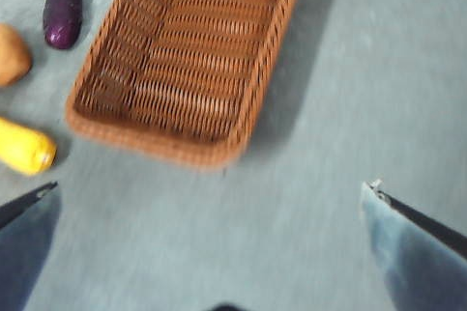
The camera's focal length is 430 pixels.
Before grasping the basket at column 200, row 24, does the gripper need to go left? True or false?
True.

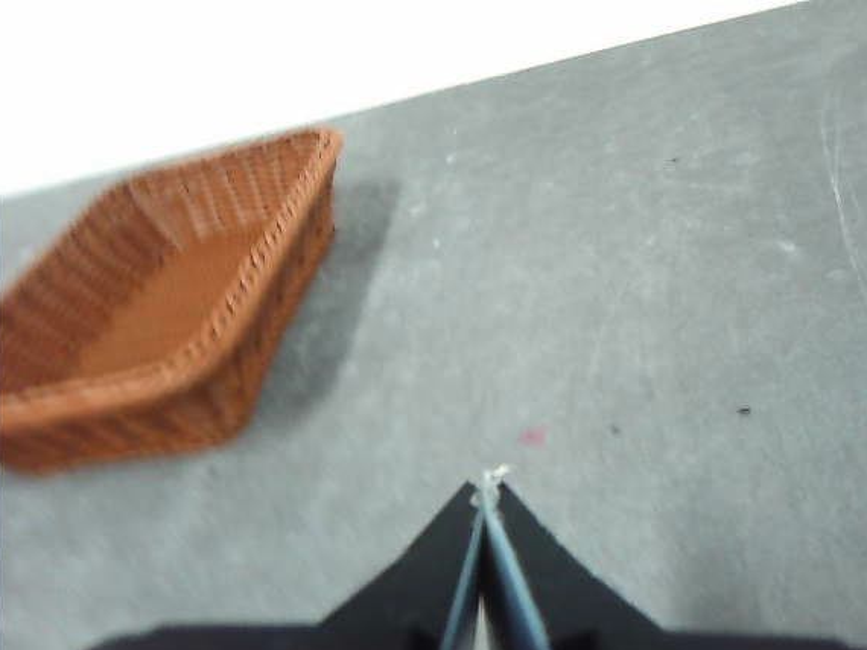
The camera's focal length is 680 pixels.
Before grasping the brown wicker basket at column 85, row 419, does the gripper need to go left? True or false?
True.

